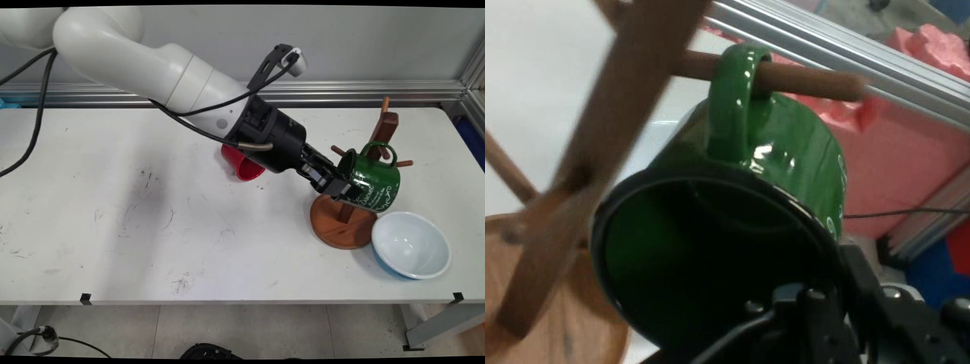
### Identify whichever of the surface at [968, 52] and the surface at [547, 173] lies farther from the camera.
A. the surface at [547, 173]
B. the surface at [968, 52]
B. the surface at [968, 52]

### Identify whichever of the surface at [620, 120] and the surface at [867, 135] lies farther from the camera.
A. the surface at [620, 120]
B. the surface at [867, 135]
B. the surface at [867, 135]

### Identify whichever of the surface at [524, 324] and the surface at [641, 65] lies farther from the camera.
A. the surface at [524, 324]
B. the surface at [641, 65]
A. the surface at [524, 324]

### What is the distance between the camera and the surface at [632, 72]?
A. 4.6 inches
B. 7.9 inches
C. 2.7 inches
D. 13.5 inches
B. 7.9 inches

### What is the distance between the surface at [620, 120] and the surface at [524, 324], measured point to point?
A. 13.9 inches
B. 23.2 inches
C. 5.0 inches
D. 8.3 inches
D. 8.3 inches

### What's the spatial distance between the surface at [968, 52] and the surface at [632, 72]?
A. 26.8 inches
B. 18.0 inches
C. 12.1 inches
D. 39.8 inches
D. 39.8 inches

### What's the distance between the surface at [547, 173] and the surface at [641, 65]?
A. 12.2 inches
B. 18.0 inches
A. 12.2 inches

